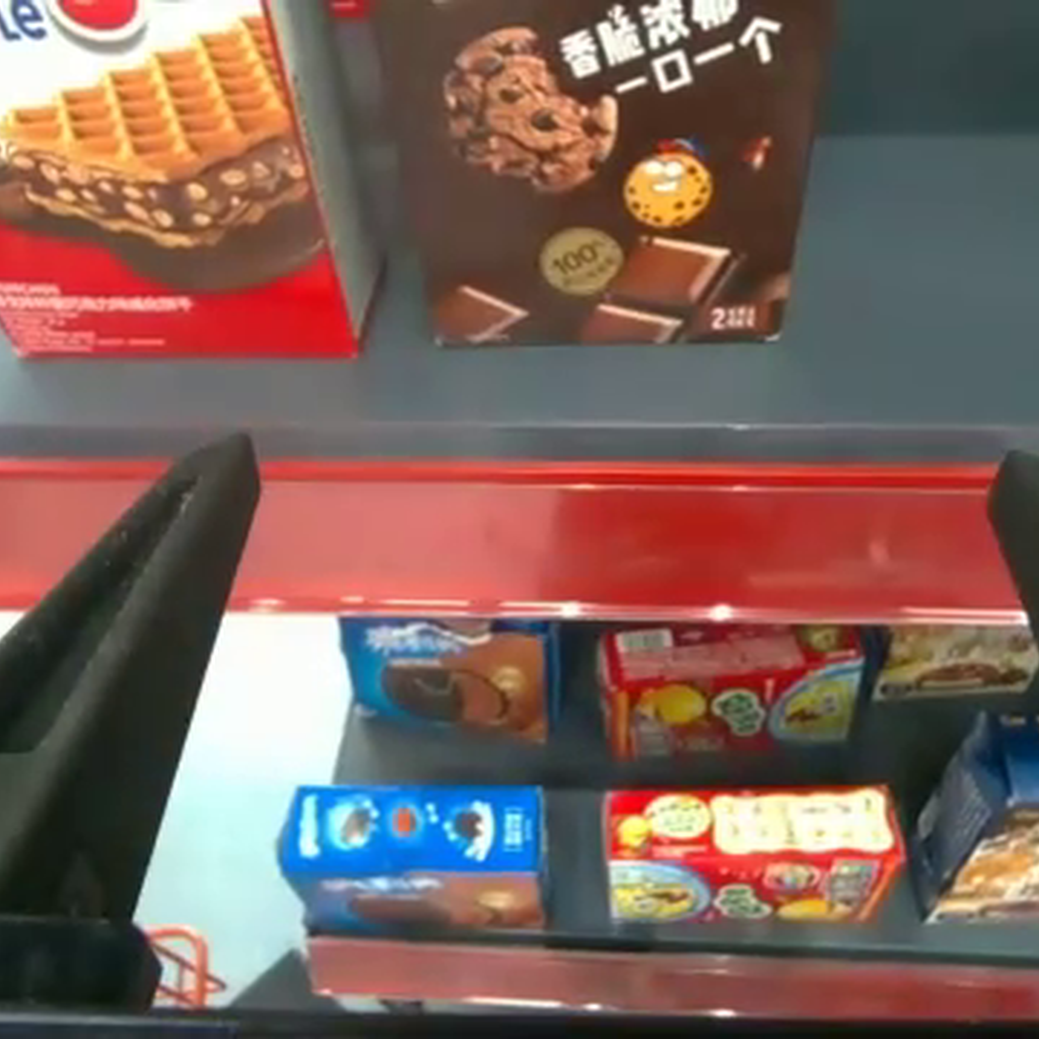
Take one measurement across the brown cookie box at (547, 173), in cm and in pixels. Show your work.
Physical size ≈ 8.5 cm
Endpoints: (396, 173), (806, 173)
Size in pixels = 806 − 396 = 410 px
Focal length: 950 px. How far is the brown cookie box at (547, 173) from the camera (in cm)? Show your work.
Depth = focal length × physical size ÷ size in pixels = 950 × 8.5 ÷ 410 = 19.7 cm
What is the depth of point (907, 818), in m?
0.516
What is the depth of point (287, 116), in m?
0.183
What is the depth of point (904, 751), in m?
0.540
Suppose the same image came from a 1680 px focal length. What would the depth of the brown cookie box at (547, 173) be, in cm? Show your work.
Depth = focal length × physical size ÷ size in pixels = 1680 × 8.5 ÷ 410 = 34.8 cm
